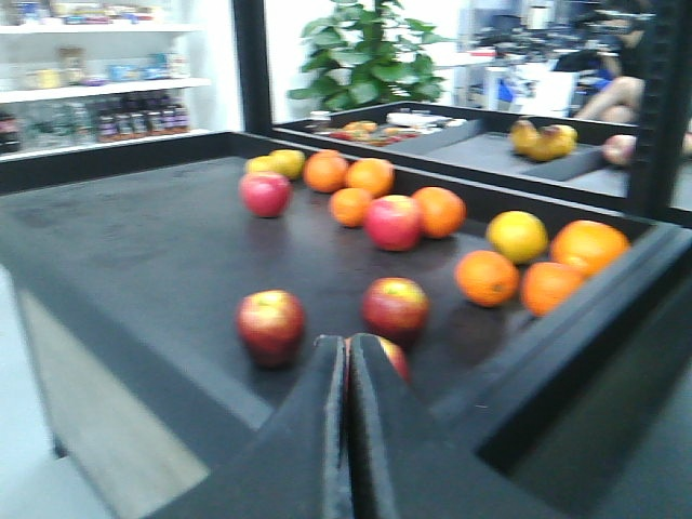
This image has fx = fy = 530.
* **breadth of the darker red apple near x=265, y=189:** 10 cm.
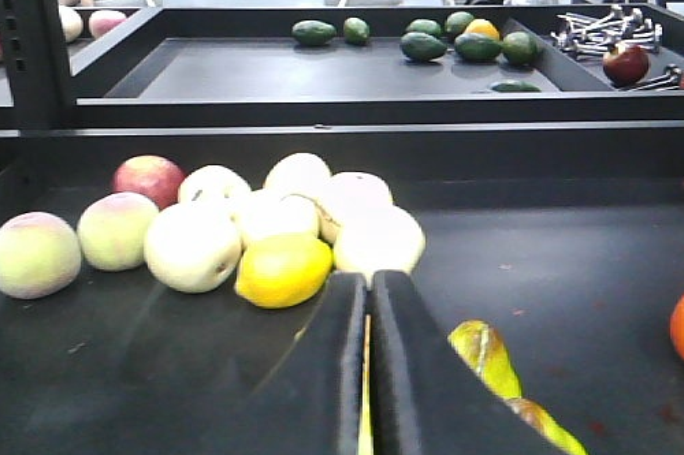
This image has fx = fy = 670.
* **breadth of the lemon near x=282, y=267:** 8 cm.
